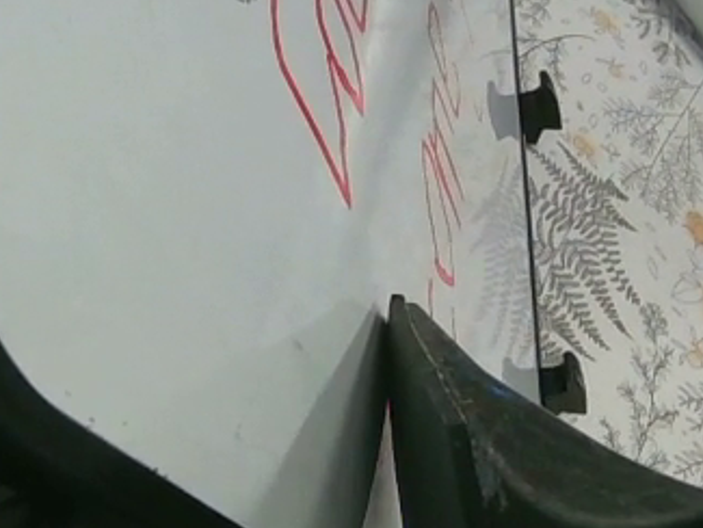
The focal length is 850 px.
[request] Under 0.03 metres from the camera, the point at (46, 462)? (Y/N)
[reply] N
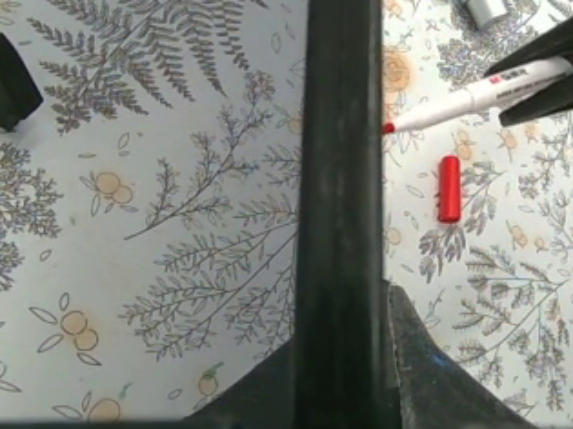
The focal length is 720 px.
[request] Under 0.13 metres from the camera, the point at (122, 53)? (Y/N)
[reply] N
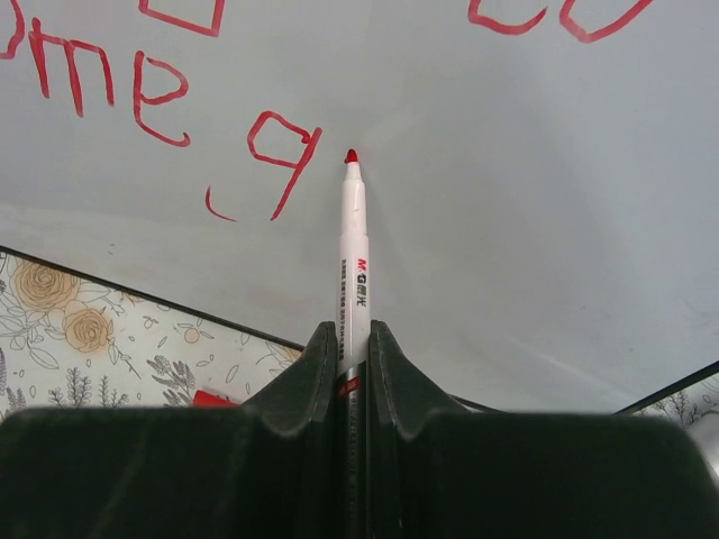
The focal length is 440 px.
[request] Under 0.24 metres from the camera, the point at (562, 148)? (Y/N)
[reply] Y
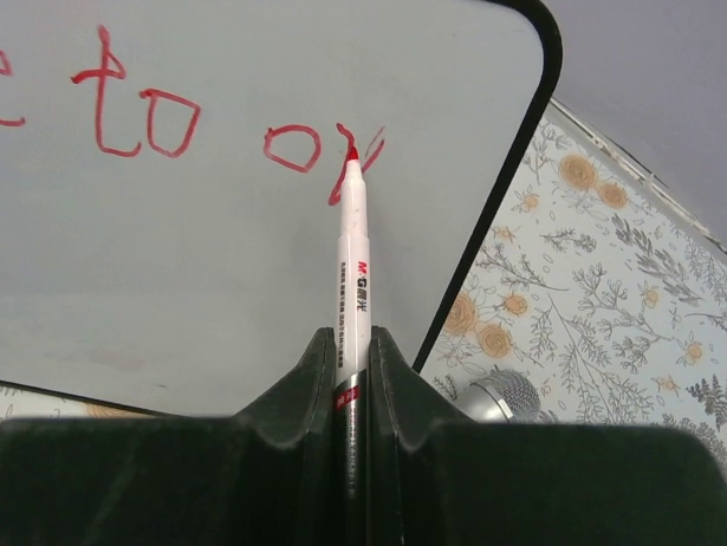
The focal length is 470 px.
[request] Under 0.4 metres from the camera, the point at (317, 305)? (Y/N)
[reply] Y
